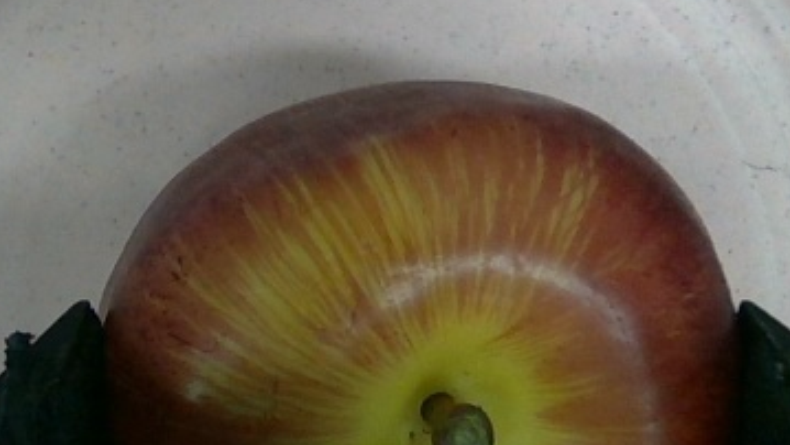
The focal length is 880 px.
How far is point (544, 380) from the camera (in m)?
0.087
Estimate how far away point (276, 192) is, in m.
0.089
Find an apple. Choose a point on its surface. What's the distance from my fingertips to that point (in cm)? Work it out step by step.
Where the fingertips would meet: pixel (413, 337), depth ≈ 10.2 cm
Apple: pixel (421, 324), depth ≈ 8.5 cm
Forward = object depth - fingertip depth = 8.5 - 10.2 = -1.7 cm
Right of the fingertips ≈ -0.1 cm
Down from the fingertips ≈ -0.4 cm
Distance = sqrt(forward^2 + right^2 + down^2) = sqrt((-1.7)^2 + (-0.1)^2 + (-0.4)^2) = 1.7 cm
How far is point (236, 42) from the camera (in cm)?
15.5
